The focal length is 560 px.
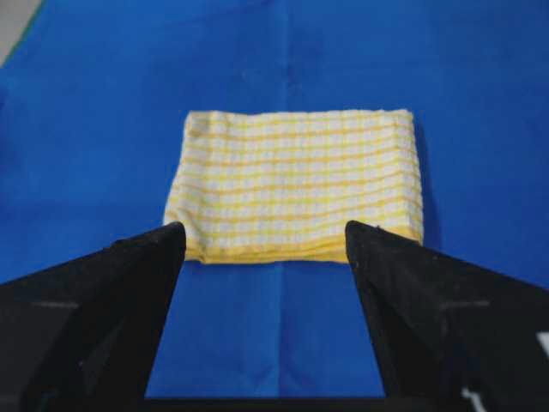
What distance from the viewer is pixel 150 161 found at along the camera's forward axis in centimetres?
45.2

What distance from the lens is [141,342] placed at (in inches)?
4.88

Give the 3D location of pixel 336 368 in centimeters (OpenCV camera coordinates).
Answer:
(3.9, 9.1, 32.9)

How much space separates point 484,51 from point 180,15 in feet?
0.987

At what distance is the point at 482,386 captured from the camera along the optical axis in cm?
7.7

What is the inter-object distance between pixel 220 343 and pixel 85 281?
256mm

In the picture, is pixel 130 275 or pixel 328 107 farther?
pixel 328 107

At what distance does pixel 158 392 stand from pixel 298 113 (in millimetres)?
236

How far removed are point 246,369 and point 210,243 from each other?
9.3 centimetres

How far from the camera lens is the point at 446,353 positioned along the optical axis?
8.5 centimetres

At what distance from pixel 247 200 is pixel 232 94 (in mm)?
127

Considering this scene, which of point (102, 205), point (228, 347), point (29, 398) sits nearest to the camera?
point (29, 398)

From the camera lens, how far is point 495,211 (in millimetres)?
382

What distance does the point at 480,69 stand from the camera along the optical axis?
0.467 metres

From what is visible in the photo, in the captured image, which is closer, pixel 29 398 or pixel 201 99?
pixel 29 398

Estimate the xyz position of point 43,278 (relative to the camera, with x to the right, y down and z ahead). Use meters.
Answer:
(-0.042, 0.012, 0.102)

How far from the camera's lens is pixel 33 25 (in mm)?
603

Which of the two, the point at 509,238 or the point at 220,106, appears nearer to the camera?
the point at 509,238

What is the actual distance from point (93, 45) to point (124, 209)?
0.228 metres

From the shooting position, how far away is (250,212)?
0.399 m

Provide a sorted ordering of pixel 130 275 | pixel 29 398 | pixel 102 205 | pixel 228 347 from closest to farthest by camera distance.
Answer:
pixel 29 398, pixel 130 275, pixel 228 347, pixel 102 205

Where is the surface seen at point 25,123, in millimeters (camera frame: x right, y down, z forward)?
(-222, -82, 503)

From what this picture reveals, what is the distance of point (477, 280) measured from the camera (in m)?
0.098
